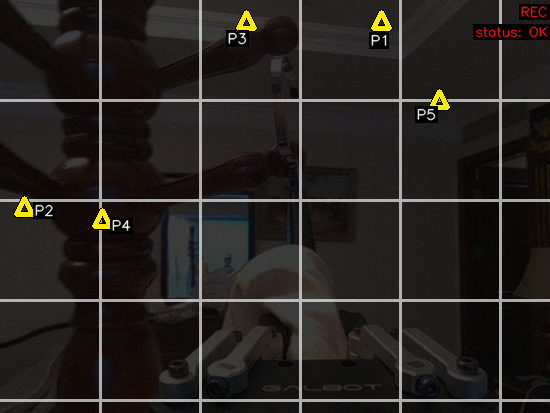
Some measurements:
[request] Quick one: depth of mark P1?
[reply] Somewhere near 2.52 m.
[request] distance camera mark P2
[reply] Maybe 3.14 m.
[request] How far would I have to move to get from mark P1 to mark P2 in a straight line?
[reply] Roughly 2.73 m.
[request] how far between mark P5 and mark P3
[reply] About 1.80 m apart.
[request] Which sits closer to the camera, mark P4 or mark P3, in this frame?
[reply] Should be mark P4.
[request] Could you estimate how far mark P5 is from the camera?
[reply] 3.47 m.
